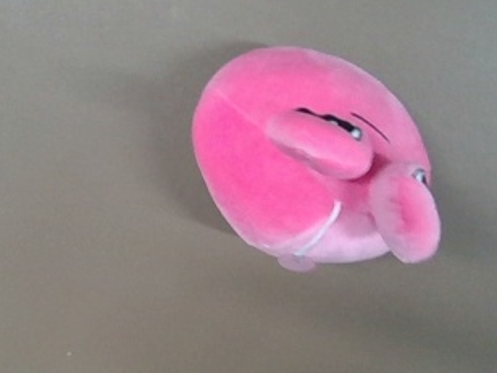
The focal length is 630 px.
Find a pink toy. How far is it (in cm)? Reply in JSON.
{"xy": [312, 157], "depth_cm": 36.3}
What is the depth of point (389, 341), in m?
0.579
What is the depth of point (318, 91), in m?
0.411
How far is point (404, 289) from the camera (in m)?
0.564
